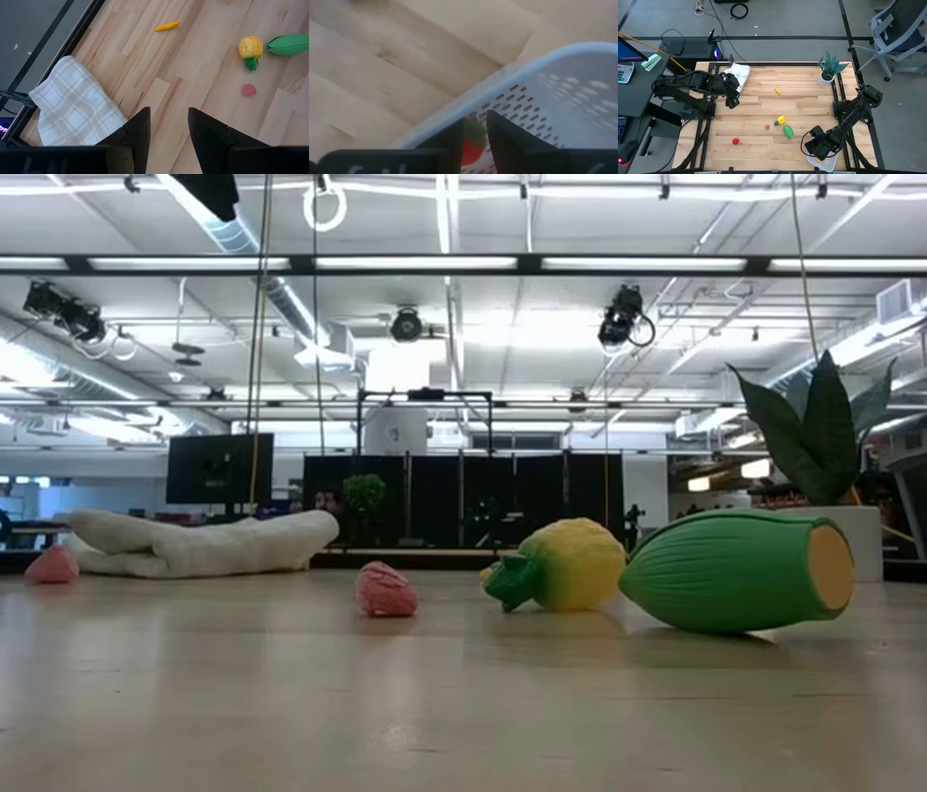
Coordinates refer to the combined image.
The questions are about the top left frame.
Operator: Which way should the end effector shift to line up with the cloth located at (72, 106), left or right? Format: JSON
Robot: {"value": "left"}
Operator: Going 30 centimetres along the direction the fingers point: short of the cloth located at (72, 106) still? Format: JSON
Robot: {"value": false}
